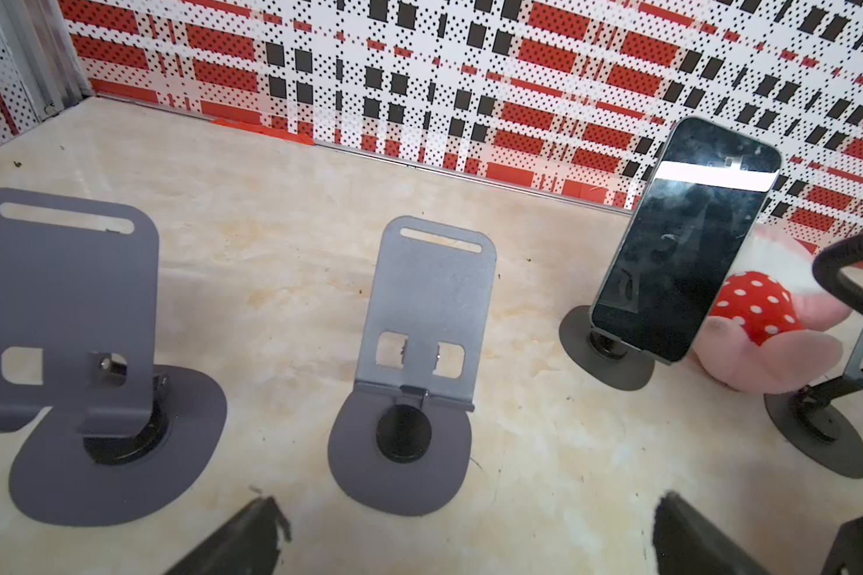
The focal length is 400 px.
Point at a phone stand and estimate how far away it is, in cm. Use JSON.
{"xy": [124, 433], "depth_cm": 16.1}
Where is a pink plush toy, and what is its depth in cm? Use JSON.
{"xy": [763, 347], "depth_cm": 30.5}
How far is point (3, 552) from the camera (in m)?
0.164
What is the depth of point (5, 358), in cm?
15.2
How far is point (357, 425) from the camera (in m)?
0.237
